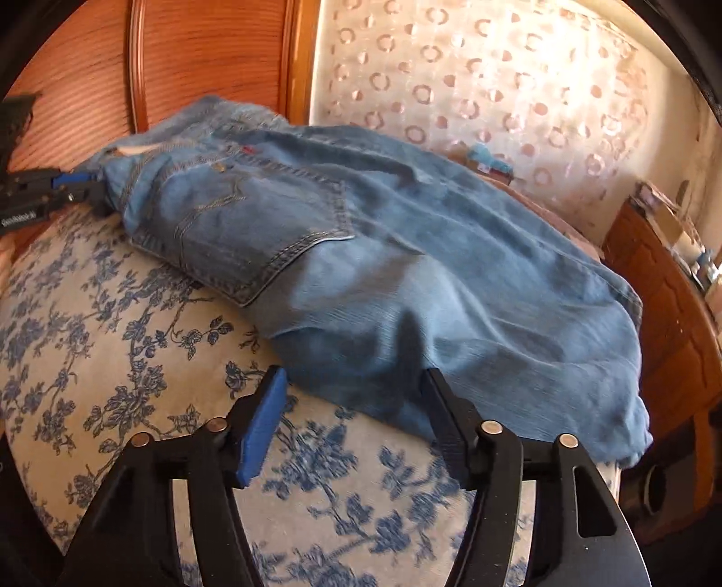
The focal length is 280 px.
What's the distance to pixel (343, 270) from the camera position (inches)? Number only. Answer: 5.1
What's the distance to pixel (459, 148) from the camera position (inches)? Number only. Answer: 62.4
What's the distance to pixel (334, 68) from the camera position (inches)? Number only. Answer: 60.6
